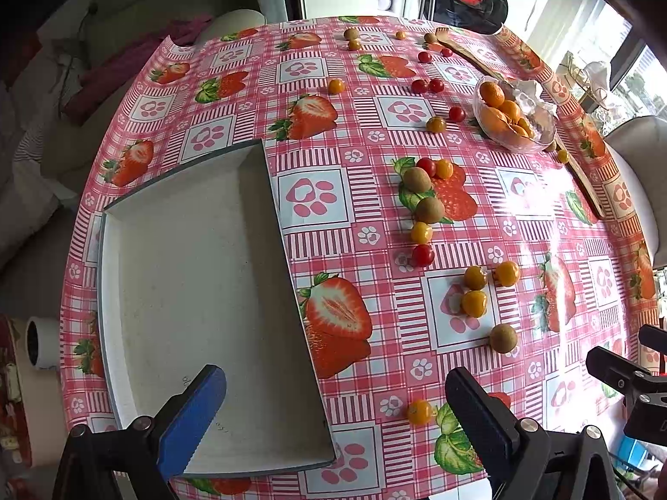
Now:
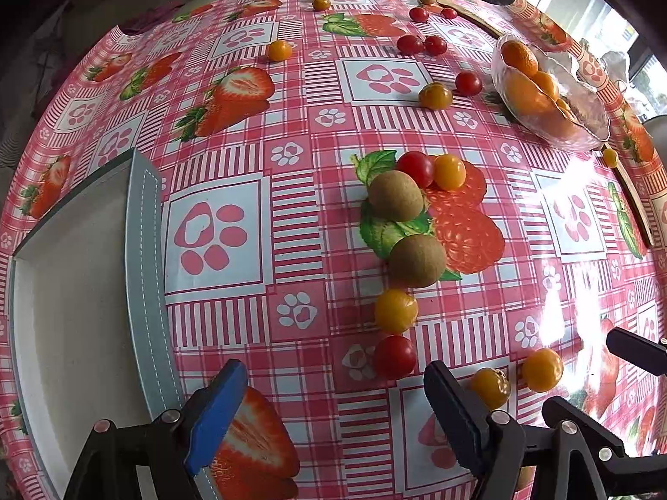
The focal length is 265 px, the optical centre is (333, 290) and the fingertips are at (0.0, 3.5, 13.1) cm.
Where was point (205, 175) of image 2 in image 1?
[303, 163]
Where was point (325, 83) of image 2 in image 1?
[369, 113]
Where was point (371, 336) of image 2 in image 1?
[409, 248]
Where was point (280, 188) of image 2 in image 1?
[353, 174]
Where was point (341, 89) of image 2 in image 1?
[380, 118]
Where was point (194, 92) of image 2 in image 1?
[276, 108]
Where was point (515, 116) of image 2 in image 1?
[486, 134]
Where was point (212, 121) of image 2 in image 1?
[299, 130]
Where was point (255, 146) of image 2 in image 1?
[333, 150]
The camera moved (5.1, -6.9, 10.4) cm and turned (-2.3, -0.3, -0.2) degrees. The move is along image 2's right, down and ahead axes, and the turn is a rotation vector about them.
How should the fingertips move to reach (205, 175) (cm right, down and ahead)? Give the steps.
In image 1: (303, 163)
Lens distortion: too large to triangulate
Depth by eye ≈ 14.3 cm
Right of the camera ≈ -8.2 cm
Down from the camera ≈ -7.4 cm
From the fingertips = (right, down, depth) - fingertips = (-8.2, -7.4, 14.3) - (0.0, 3.5, 13.1) = (-8.2, -10.9, 1.2) cm
If I closed now, would that point be between the fingertips? no
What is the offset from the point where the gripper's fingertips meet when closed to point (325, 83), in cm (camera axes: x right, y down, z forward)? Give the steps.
In image 1: (369, 113)
Lens distortion: too large to triangulate
Depth by eye ≈ 15.4 cm
Right of the camera ≈ -0.7 cm
Down from the camera ≈ -15.5 cm
From the fingertips = (right, down, depth) - fingertips = (-0.7, -15.5, 15.4) - (0.0, 3.5, 13.1) = (-0.7, -19.0, 2.3) cm
If I closed now, would that point be between the fingertips? no
